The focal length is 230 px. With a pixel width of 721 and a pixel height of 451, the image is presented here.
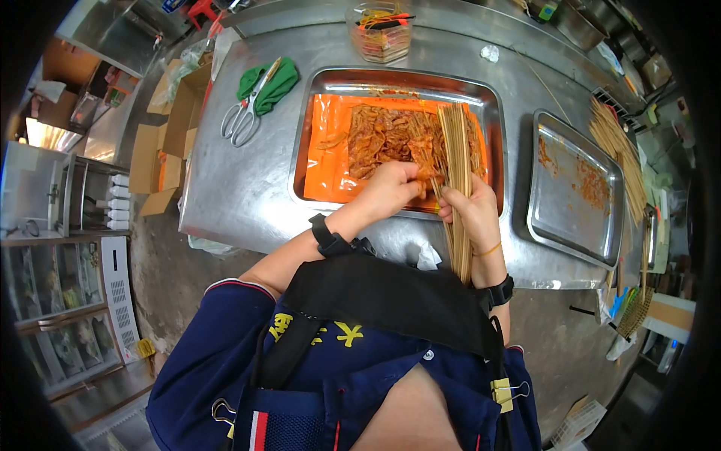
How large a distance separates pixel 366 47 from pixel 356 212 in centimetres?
36.3

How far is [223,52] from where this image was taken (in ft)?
1.638

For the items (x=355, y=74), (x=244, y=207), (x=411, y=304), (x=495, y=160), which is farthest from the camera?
(x=244, y=207)

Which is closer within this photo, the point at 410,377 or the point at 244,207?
the point at 410,377

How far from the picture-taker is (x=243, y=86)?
44.9 centimetres

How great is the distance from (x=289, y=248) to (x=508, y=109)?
52.5cm

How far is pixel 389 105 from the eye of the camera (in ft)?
1.319

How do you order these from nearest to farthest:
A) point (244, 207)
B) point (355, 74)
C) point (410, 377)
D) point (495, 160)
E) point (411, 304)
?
1. point (410, 377)
2. point (411, 304)
3. point (495, 160)
4. point (355, 74)
5. point (244, 207)

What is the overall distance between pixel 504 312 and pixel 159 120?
8.162ft

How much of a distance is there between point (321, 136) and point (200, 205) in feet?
1.080

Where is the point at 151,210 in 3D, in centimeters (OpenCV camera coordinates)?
(-106.1, -6.7, 88.1)

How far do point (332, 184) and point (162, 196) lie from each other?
43.59 inches

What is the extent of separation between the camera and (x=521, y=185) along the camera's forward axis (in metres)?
0.382

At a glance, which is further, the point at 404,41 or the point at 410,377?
the point at 404,41

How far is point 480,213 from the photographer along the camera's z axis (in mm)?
259

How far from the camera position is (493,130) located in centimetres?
36.4

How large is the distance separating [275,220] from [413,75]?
401 millimetres

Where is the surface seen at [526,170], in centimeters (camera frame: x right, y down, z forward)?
(37.0, -11.2, 38.1)

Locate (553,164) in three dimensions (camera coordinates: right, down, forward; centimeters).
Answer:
(45.9, -13.3, 36.6)

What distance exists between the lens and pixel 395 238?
403 mm

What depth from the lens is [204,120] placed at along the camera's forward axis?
1.592 feet

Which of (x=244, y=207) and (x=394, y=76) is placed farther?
(x=244, y=207)

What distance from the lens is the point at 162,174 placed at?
3.426ft
